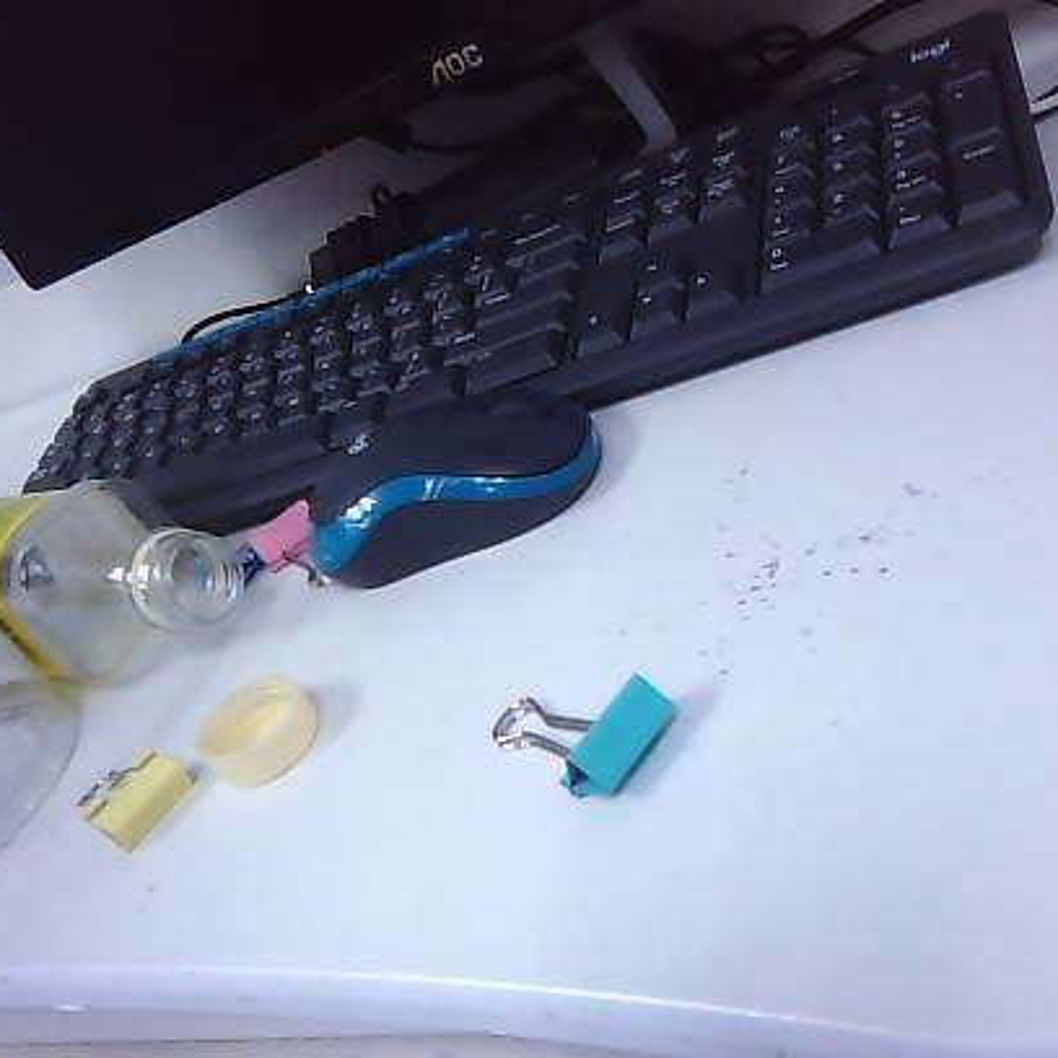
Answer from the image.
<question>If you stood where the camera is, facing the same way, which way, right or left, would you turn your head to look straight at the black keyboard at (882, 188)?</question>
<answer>Right</answer>
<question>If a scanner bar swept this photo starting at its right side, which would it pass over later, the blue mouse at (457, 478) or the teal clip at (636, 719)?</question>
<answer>The blue mouse</answer>
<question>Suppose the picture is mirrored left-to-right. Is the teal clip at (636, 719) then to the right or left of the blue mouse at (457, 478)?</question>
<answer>Left</answer>
